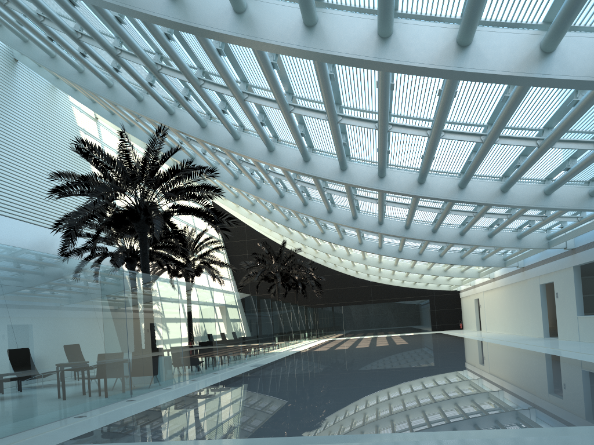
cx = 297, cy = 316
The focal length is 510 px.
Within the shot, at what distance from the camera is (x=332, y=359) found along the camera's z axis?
18.0m

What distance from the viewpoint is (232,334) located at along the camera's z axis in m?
17.7

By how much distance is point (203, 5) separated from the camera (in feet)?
21.7

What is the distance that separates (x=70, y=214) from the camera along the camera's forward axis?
1245 cm

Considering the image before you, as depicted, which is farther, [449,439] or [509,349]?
[509,349]

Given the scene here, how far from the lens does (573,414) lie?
5938 millimetres

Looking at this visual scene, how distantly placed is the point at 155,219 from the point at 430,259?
15078 millimetres

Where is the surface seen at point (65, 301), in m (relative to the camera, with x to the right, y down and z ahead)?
(-3.82, -0.25, 8.34)

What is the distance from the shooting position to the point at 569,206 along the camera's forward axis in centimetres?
1163

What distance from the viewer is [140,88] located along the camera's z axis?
44.9ft

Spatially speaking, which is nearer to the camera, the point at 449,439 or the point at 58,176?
the point at 449,439

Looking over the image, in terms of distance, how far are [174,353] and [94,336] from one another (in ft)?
11.8

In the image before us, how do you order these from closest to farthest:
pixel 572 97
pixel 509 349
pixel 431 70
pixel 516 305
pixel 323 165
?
pixel 431 70
pixel 572 97
pixel 323 165
pixel 509 349
pixel 516 305

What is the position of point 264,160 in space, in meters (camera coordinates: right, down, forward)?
(-0.83, -3.94, 12.79)

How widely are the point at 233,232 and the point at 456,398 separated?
3914 cm

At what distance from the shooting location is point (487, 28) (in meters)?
6.04

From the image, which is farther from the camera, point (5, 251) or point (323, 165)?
point (323, 165)

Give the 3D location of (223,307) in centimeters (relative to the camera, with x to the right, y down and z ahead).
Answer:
(-245, -30, 1688)

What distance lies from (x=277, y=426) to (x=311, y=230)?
19.2 metres

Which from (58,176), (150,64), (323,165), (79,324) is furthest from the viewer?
(58,176)

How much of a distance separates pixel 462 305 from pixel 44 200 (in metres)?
31.9

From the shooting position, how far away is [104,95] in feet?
44.3

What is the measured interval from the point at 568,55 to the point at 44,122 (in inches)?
850
